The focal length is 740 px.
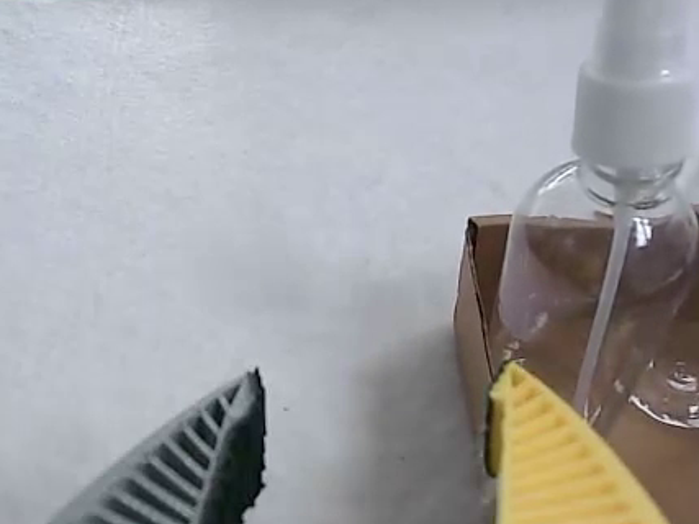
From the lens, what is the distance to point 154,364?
25.4 cm

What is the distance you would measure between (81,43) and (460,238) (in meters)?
0.233

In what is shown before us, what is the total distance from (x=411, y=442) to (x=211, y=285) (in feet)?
0.315

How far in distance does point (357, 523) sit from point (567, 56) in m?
0.265

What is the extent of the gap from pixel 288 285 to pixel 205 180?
0.070m

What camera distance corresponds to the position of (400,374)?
253mm

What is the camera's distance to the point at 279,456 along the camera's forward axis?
232 mm

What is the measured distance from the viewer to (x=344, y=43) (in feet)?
1.271

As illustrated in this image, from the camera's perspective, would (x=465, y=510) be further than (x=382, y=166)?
No

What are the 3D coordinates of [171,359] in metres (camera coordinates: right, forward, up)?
(-0.062, 0.255, -0.034)

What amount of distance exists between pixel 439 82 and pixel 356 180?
83 millimetres

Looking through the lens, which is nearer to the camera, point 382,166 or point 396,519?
point 396,519

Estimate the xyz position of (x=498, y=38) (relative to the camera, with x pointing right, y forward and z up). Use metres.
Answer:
(0.078, 0.390, 0.117)

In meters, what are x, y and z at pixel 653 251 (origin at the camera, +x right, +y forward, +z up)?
(0.069, 0.173, 0.002)

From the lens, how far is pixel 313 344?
0.260 metres

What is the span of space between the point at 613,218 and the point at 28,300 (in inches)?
8.18

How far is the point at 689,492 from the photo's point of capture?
226 mm

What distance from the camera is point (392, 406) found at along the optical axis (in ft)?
0.803

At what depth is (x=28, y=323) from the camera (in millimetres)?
265

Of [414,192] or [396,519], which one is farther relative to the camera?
[414,192]

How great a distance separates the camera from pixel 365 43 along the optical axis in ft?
1.271
